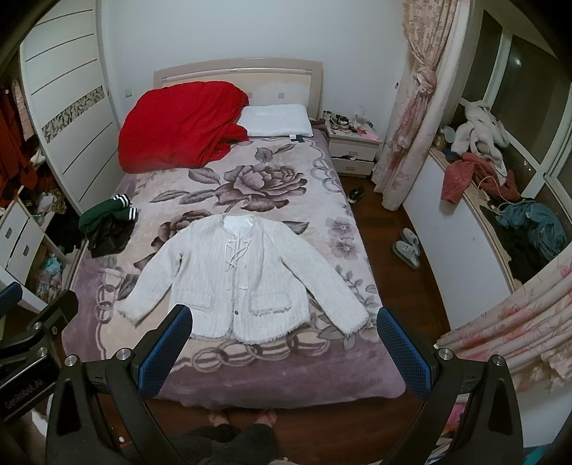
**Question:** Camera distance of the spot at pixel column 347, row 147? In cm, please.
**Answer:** Close to 165.9 cm.

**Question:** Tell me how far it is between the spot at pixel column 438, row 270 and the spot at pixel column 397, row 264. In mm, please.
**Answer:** Around 324 mm.

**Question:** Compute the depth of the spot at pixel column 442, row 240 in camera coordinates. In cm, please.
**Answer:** 123.4 cm.

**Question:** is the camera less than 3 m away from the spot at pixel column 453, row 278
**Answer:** Yes

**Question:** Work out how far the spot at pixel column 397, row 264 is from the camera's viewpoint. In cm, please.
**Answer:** I'd estimate 146.1 cm.

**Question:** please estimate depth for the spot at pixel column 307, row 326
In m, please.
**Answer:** Close to 0.713 m.

